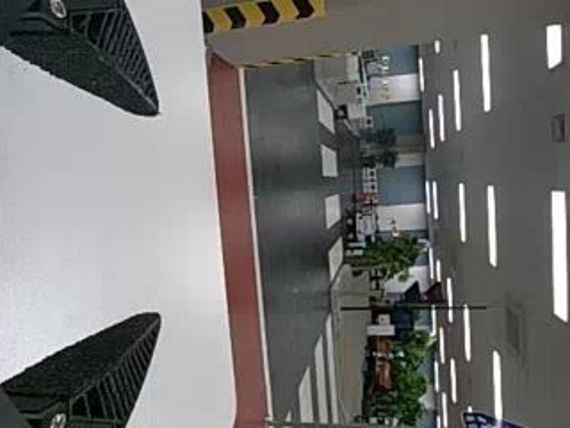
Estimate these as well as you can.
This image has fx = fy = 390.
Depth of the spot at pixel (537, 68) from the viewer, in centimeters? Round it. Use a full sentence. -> From where the picture was taken, the spot at pixel (537, 68) is about 388 cm away.
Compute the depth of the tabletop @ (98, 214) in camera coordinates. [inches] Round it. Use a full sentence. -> Along the camera's viewing axis, the tabletop @ (98, 214) is 14 in out.
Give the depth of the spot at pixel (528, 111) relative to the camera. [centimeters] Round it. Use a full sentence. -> Measured from the camera, the spot at pixel (528, 111) is 420 cm away.
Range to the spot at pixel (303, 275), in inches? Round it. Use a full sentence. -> In camera coordinates, the spot at pixel (303, 275) has a depth of 185 in.
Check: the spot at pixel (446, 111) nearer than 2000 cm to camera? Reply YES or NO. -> YES
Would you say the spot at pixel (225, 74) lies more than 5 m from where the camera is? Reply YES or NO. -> NO
